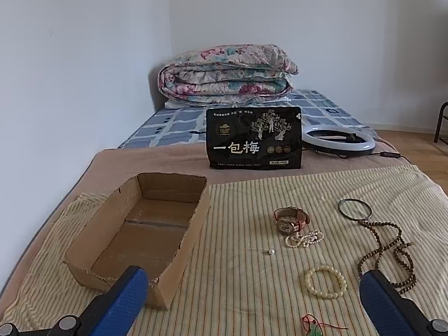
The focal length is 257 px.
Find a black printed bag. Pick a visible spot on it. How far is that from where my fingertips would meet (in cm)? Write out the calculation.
Where the fingertips would meet: pixel (251, 264), depth ~ 13.1 cm
Black printed bag: pixel (254, 138), depth ~ 61.4 cm
Forward = object depth - fingertip depth = 61.4 - 13.1 = 48.3 cm
Right of the fingertips ~ 0.6 cm
Down from the fingertips ~ -17.9 cm
Total distance = sqrt(forward**2 + right**2 + down**2) = sqrt(48.3**2 + 0.6**2 + (-17.9)**2) = 51.5 cm
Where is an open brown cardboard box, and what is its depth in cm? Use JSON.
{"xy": [138, 233], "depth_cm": 42.6}
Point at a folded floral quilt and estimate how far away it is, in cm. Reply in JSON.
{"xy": [227, 73], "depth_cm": 122.4}
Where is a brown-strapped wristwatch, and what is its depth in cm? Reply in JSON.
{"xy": [291, 219], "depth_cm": 45.9}
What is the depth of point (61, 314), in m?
0.275
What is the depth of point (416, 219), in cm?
44.6
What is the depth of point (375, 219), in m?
0.451
